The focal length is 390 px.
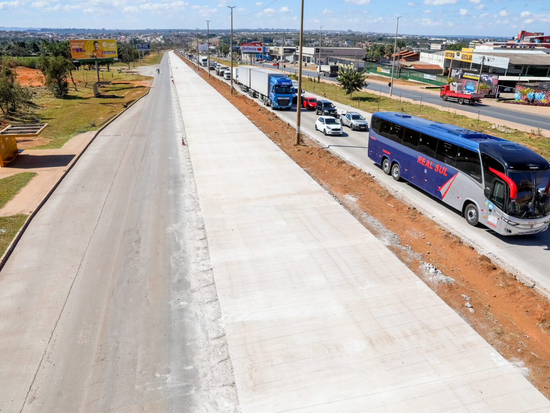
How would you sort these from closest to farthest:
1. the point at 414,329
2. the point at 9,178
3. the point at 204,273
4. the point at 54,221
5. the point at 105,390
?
the point at 105,390 < the point at 414,329 < the point at 204,273 < the point at 54,221 < the point at 9,178

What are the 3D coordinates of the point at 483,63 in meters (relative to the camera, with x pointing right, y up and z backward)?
(36.64, 25.13, -67.22)

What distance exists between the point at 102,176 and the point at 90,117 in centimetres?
2140

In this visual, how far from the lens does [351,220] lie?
15792 millimetres

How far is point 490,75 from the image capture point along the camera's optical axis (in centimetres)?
6739

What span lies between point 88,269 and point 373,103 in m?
43.6

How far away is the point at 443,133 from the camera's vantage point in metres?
16.5

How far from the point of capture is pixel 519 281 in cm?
1188

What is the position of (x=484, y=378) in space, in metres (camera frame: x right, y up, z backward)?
(4.50, -3.70, -8.23)

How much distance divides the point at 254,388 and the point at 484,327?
6.14 metres

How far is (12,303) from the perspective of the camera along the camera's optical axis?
10.9 meters

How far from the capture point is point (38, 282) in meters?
11.9

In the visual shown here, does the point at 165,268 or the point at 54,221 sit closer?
the point at 165,268

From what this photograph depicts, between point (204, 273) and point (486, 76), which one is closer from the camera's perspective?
point (204, 273)

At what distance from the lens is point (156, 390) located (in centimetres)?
815

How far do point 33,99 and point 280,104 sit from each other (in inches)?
1240

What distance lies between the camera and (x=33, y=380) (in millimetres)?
8405

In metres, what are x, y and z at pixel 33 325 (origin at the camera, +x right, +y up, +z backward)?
(-6.24, -3.08, -10.07)

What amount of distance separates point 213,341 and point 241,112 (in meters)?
33.7

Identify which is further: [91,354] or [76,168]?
[76,168]

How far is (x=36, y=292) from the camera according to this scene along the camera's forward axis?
1139 centimetres

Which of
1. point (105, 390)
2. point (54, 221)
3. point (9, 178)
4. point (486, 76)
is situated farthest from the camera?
point (486, 76)

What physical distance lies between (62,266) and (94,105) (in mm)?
40694
